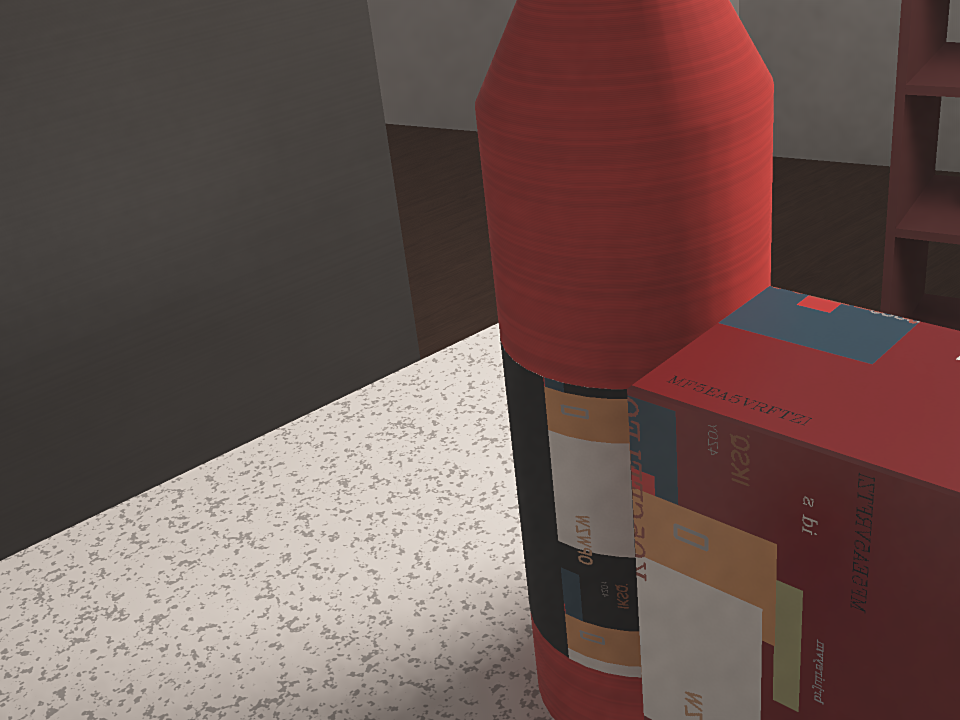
* **the surface at [112, 159] depth value:** 0.71 meters.
* **proximity winner the surface at [708, 194] vs the surface at [497, 14]:** The surface at [708, 194].
* **the surface at [575, 403] z distance from camera:** 0.35 meters.
* **depth to the surface at [873, 218]:** 3.19 meters.
* **front-most of the surface at [179, 702], the surface at [932, 419]:** The surface at [932, 419].
